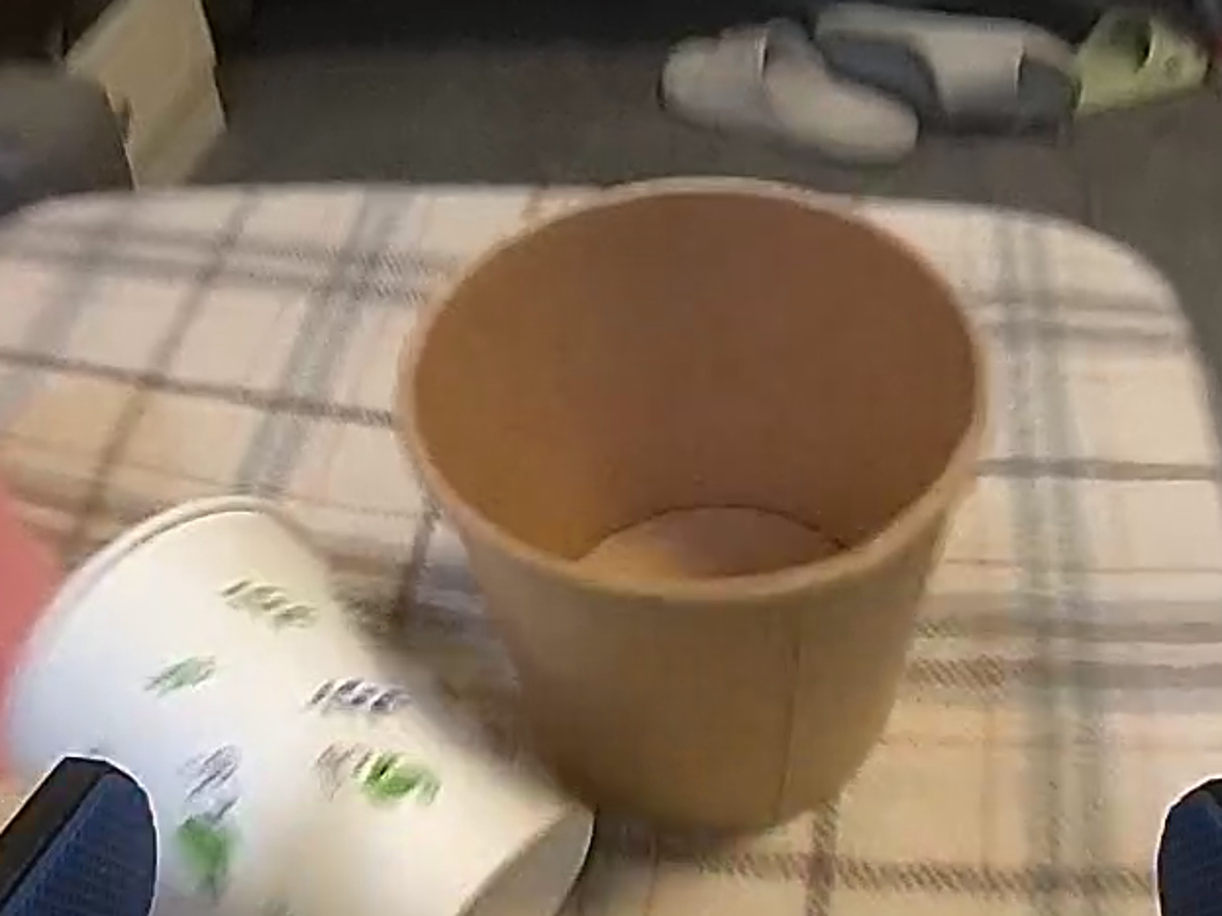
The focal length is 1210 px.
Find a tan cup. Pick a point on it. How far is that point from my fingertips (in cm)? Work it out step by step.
Where the fingertips would meet: pixel (672, 760), depth ≈ 12.9 cm
Tan cup: pixel (689, 422), depth ≈ 24.4 cm
Forward = object depth − fingertip depth = 24.4 − 12.9 = 11.5 cm
Right of the fingertips ≈ 0.4 cm
Down from the fingertips ≈ -3.7 cm
Straight-line distance = √(forward² + right² + down²) = √(11.5² + 0.4² + (-3.7)²) = 12.1 cm
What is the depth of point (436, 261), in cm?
33.7
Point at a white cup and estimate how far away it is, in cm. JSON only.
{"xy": [363, 865], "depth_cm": 16.0}
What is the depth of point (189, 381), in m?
0.311
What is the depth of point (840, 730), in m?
0.196
